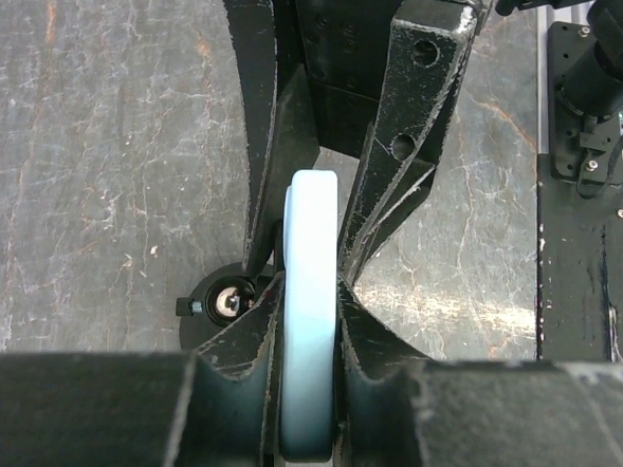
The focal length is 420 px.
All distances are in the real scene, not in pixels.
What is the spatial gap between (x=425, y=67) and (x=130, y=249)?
13.03 inches

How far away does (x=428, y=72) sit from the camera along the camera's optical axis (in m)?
0.12

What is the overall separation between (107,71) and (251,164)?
36.0cm

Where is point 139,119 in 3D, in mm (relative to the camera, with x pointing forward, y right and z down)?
(421, -176, -116)

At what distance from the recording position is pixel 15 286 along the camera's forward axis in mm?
364

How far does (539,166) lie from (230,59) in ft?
1.13

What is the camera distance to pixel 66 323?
1.166ft

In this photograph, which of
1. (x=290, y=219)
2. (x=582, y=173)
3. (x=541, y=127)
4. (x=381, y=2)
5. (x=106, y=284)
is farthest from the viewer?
(x=541, y=127)

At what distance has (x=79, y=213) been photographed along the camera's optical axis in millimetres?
387

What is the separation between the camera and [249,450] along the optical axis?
0.06 metres

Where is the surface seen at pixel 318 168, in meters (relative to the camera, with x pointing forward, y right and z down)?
(0.410, 0.007, -0.064)

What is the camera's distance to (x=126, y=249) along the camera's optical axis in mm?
377

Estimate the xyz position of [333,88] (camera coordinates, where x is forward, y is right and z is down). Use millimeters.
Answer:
(171, 9, -60)

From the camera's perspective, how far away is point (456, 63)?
0.12 metres

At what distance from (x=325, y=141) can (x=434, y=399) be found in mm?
187

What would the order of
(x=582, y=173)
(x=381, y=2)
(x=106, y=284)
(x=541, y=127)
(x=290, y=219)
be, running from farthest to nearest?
(x=541, y=127)
(x=582, y=173)
(x=106, y=284)
(x=381, y=2)
(x=290, y=219)

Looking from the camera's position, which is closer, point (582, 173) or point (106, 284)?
point (106, 284)

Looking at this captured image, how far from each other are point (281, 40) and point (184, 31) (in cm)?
37.6

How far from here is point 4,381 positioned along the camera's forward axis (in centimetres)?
3.4

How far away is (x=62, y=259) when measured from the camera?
37.3 centimetres

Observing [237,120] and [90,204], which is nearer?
[90,204]
